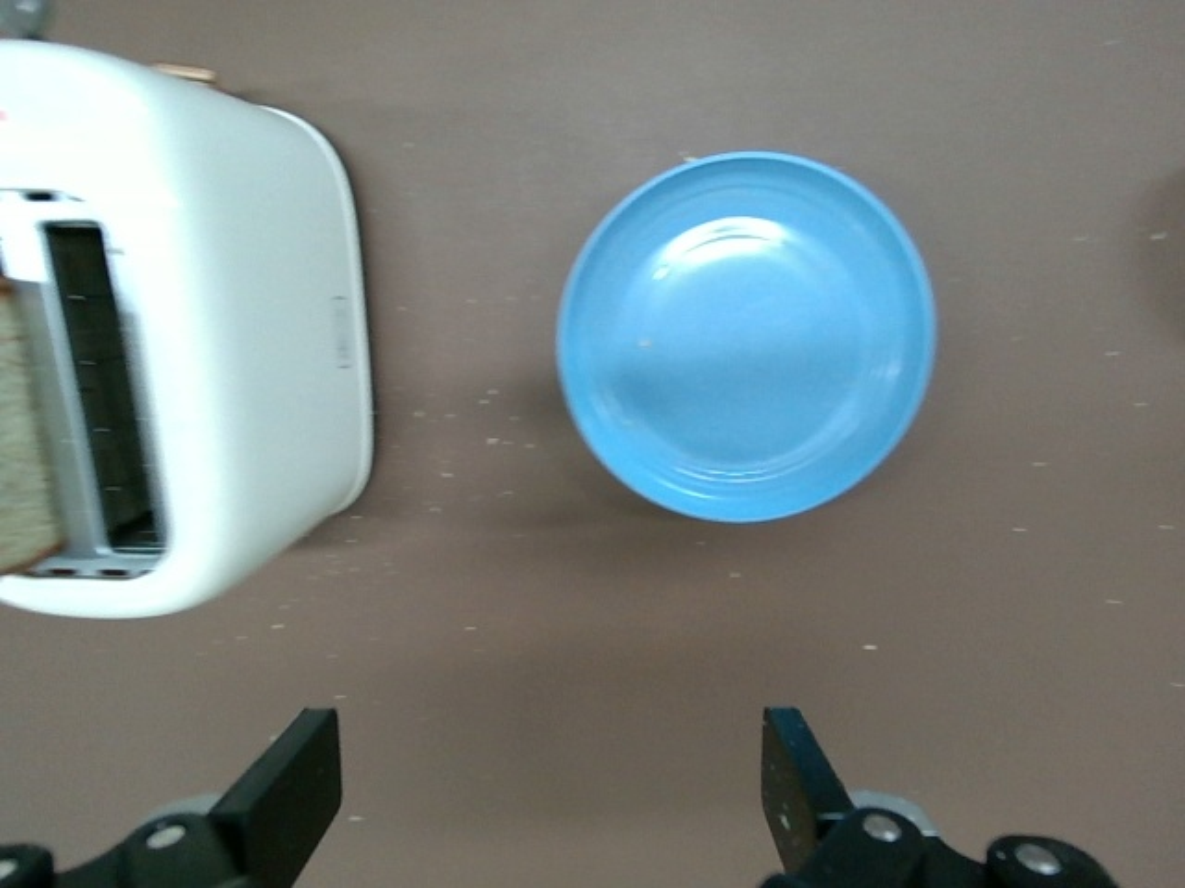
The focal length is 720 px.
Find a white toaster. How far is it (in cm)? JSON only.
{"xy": [224, 350], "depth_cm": 27.8}
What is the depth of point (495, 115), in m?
0.384
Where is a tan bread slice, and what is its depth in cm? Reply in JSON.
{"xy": [24, 444], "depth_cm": 27.4}
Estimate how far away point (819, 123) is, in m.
0.374
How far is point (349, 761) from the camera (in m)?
0.501
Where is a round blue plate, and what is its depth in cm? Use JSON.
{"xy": [748, 335], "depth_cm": 39.9}
